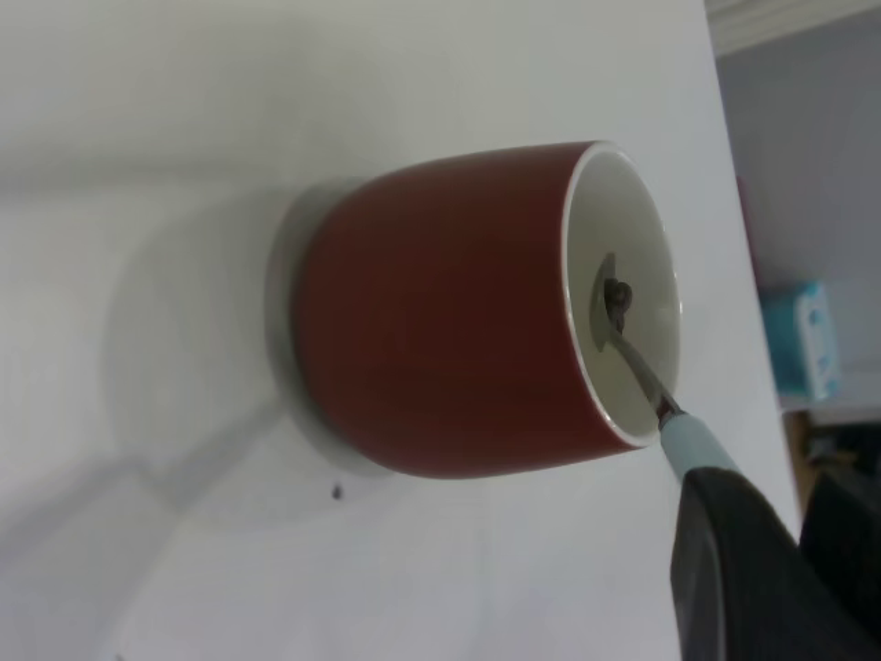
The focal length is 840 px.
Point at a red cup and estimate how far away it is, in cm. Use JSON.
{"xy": [448, 357], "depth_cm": 21.2}
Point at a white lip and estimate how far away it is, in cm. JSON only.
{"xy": [613, 219], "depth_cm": 25.0}
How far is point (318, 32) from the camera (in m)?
0.272
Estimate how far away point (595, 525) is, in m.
0.396
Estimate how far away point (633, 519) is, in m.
0.433
